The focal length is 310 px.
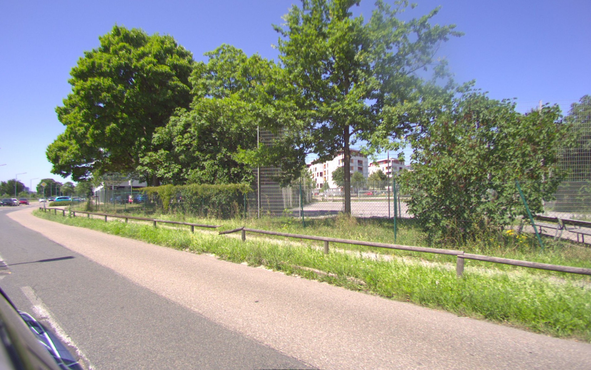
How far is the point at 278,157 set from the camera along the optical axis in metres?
13.8

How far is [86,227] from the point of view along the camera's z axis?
13929mm

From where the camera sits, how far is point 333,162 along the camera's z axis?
1775cm

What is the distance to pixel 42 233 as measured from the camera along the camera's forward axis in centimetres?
1161

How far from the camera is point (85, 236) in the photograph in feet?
34.5

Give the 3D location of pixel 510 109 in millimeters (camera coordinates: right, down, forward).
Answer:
(5281, -1733, 7386)

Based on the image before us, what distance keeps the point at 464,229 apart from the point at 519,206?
1.29 meters

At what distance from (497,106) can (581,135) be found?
1.88 metres

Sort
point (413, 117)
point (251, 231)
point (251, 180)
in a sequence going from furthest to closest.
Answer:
point (251, 180) → point (413, 117) → point (251, 231)

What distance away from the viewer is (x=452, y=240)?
7.60m

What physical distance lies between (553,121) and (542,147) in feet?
2.06

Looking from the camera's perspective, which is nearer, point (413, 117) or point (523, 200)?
point (523, 200)

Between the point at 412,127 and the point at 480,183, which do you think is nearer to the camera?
the point at 480,183

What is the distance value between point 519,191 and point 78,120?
88.4 ft

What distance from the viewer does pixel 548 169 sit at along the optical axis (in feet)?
23.3

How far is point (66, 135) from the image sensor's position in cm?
2258

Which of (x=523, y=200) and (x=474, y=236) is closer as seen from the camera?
(x=523, y=200)

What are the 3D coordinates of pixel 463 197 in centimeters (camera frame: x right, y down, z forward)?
(401, 31, 713)

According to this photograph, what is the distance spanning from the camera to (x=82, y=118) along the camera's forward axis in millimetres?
21776

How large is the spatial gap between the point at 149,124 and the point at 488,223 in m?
21.9

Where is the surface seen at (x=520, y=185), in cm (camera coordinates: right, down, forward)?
(527, 4, 703)

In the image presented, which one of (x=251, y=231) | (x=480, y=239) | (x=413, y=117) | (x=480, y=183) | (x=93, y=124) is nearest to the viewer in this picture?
(x=480, y=239)

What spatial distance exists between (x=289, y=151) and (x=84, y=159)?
1981cm
